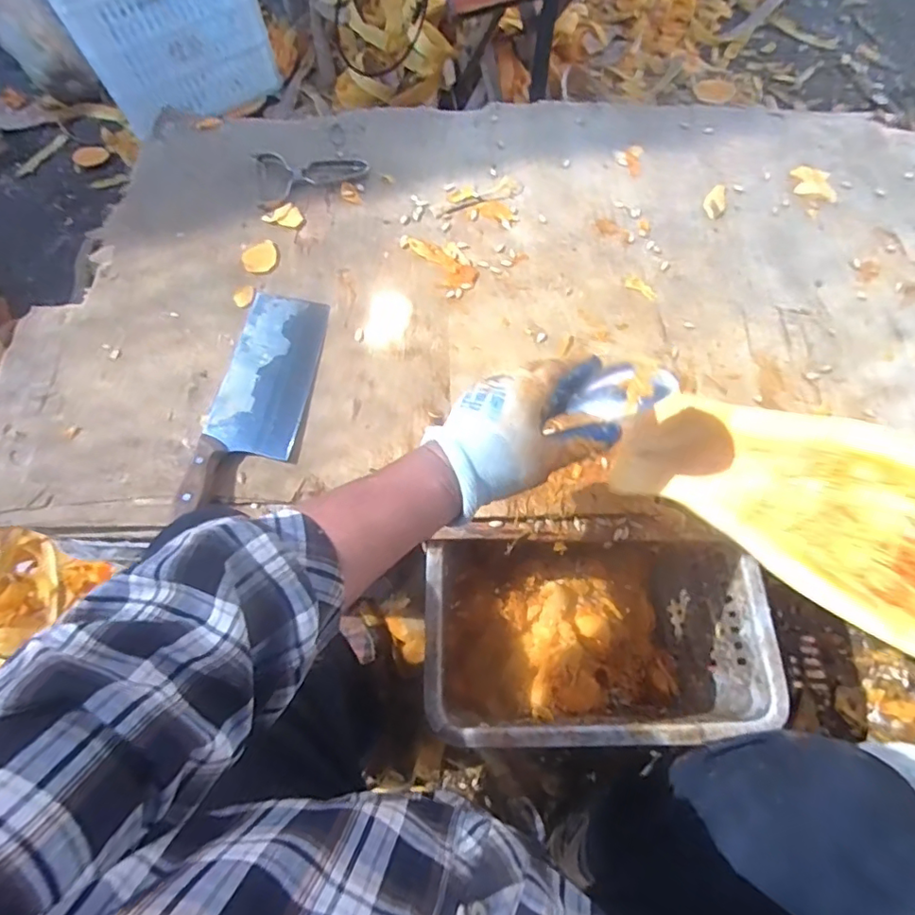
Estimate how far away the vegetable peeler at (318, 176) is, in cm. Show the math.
Edge pixels: (259, 182), (368, 165)
True size ≈ 14.6 cm
Size in pixels = sqrt((368 - 259)^2 + (182 - 165)^2) = 110 px
Focal length ≈ 550 px
Distance from the camera = focal length * true size / size in pixels = 550 * 14.6 / 110 = 73.0 cm
